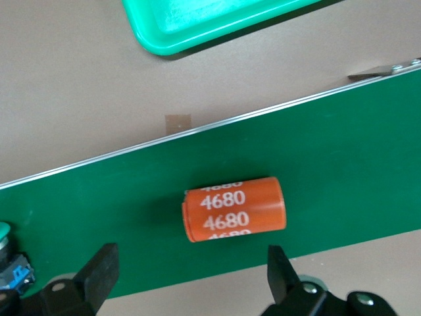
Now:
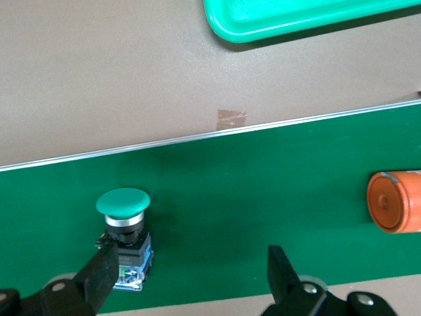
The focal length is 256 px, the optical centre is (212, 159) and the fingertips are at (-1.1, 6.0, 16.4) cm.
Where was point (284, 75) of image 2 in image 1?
[220, 76]
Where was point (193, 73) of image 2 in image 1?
[136, 85]
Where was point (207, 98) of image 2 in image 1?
[153, 106]
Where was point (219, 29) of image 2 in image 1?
[147, 45]
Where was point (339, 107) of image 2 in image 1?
[276, 99]
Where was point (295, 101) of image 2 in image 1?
[235, 99]
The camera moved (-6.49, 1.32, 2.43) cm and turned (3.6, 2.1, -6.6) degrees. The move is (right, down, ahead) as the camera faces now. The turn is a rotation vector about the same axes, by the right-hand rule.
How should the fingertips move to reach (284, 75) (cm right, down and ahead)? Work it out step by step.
In image 1: (220, 76)
Lens distortion: small
Corrected for the turn = (220, 76) rotated by (-3.6, -2.1, 6.6) degrees = (219, 94)
Parallax in x = 219 - 284 = -65 px
Pixels from centre = 219 - 212 = 7 px
Depth = (focal length × move right - pixels from centre × move ahead) / parallax = (256 × (-6.49) - 7 × 2.43) / (-65) = (-1661.44 - 17.01) / (-65) = -1678.45 / (-65) = 25.8 cm
Right of the camera = (x - centre x) × depth / focal length = (284 - 212) × 25.8 / 256 = 7.3 cm
Down from the camera = (y - centre y) × depth / focal length = (75 - 159) × 25.8 / 256 = -8.5 cm
Offset = (right, down, depth) - fingertips = (7.3, -8.5, 25.8) - (-1.1, 6.0, 16.4) = (8.4, -14.5, 9.4) cm
Between the fingers? no
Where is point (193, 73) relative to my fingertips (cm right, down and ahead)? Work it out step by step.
In image 1: (136, 85)
Lens distortion: small
Corrected for the turn = (136, 85) rotated by (-3.6, -2.1, 6.6) degrees = (135, 93)
Parallax in x = 135 - 193 = -58 px
Pixels from centre = 135 - 212 = -77 px
Depth = (focal length × move right - pixels from centre × move ahead) / parallax = (256 × (-6.49) - (-77) × 2.43) / (-58) = (-1661.44 - (-187.11)) / (-58) = -1474.33 / (-58) = 25.4 cm
Right of the camera = (x - centre x) × depth / focal length = (193 - 212) × 25.4 / 256 = -1.9 cm
Down from the camera = (y - centre y) × depth / focal length = (73 - 159) × 25.4 / 256 = -8.5 cm
Offset = (right, down, depth) - fingertips = (-1.9, -8.5, 25.4) - (-1.1, 6.0, 16.4) = (-0.8, -14.5, 9.0) cm
Between the fingers? no
